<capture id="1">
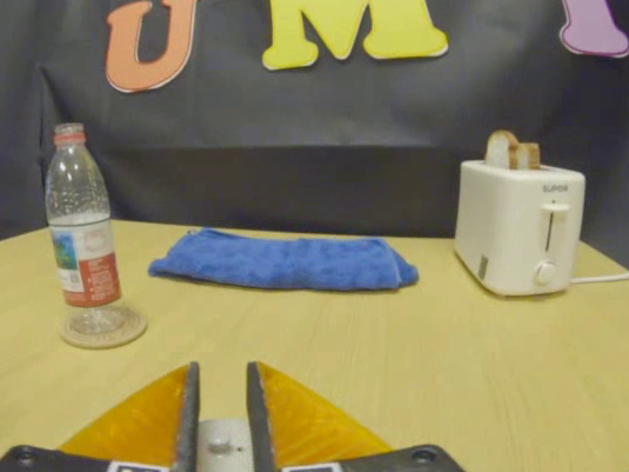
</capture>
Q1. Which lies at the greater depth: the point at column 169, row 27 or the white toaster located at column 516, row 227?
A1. The point at column 169, row 27

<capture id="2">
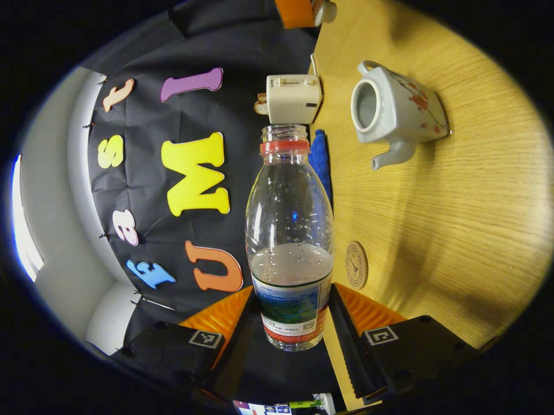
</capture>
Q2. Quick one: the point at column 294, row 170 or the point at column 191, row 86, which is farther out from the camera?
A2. The point at column 191, row 86

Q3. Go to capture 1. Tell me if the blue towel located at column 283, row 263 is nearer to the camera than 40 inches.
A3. Yep

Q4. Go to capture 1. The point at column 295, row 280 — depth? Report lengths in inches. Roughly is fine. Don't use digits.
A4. Eighteen inches

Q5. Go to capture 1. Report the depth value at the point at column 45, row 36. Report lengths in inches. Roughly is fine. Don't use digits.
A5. Forty inches

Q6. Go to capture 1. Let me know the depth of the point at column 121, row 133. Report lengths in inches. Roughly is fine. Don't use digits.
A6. Thirty-seven inches

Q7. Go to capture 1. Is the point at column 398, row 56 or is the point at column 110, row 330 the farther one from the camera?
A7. The point at column 398, row 56

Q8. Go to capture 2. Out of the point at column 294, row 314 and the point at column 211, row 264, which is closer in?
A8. The point at column 294, row 314

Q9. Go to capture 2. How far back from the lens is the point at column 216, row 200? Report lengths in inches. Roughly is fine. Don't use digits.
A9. Twenty-five inches

